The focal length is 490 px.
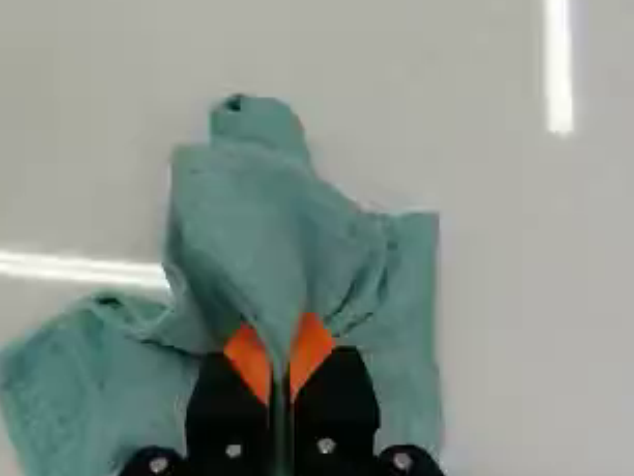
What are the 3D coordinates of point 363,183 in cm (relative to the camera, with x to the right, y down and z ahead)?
(2.2, -2.6, 24.3)

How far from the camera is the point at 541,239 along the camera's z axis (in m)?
0.242

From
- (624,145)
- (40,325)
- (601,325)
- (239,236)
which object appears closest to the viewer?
(239,236)

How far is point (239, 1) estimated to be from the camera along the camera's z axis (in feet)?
0.867

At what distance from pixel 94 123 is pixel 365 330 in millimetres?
166

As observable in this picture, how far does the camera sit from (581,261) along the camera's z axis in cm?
24.1

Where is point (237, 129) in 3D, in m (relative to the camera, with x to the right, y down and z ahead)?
(-0.037, -0.050, 0.228)

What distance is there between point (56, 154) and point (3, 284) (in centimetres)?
6.8

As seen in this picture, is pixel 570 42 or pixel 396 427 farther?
pixel 570 42

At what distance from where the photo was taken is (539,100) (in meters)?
0.261

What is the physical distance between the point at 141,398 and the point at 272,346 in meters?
0.066

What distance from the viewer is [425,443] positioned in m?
0.203

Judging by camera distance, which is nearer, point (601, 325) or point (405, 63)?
point (601, 325)

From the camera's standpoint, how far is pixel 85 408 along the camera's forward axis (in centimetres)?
19.6

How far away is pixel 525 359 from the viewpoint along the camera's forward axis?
8.93 inches

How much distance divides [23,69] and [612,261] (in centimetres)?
30.5

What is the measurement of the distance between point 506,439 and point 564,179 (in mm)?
127

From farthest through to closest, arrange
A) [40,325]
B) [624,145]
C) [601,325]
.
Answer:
1. [624,145]
2. [601,325]
3. [40,325]

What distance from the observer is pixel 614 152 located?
257 millimetres

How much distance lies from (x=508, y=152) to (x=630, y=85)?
0.077m

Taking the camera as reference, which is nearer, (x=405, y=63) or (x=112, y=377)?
(x=112, y=377)

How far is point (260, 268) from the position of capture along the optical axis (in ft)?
0.607

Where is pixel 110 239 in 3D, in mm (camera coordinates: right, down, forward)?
(-97, 1, 226)
